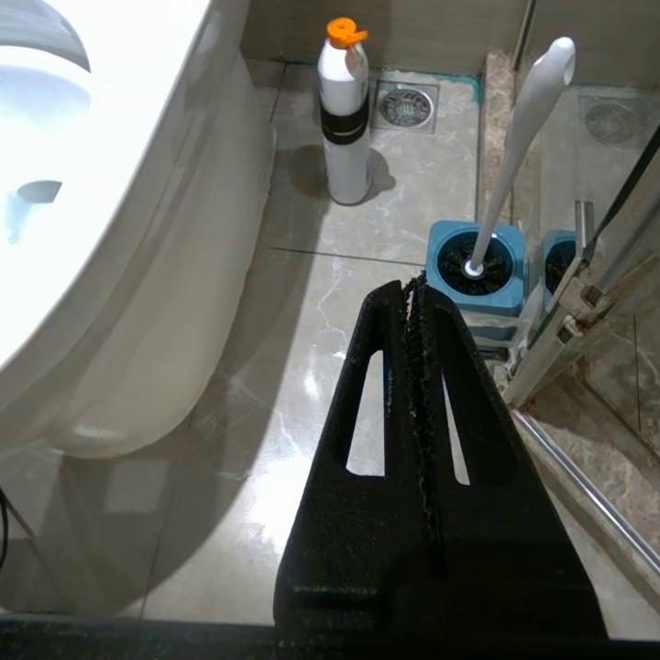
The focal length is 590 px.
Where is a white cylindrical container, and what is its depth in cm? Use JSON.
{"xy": [343, 67], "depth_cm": 65.5}
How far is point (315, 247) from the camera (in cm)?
82.3
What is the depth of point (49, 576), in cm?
63.9
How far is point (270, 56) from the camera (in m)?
1.005
